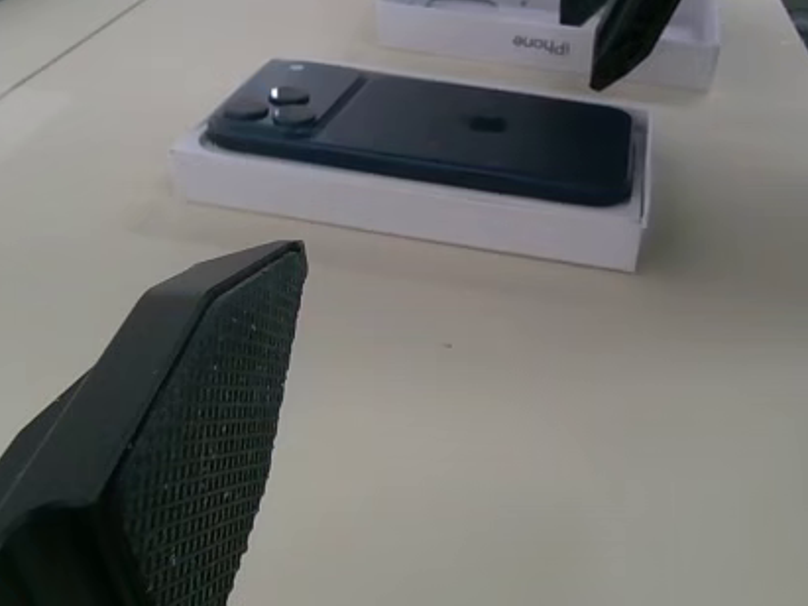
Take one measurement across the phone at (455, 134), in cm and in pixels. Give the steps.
True size ≈ 15.5 cm
Edge pixels: (226, 100), (634, 161)
Size in the image = √((634 - 226)² + (161 - 100)²) = 413 px
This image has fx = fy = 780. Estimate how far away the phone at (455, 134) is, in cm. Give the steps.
Distance from the camera = focal length · true size / size in the image = 780 · 15.5 / 413 = 29.3 cm
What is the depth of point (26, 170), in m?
0.30
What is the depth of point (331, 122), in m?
0.29
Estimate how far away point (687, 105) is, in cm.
37.9
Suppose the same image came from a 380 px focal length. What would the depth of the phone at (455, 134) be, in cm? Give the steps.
Distance from the camera = focal length · true size / size in the image = 380 · 15.5 / 413 = 14.3 cm
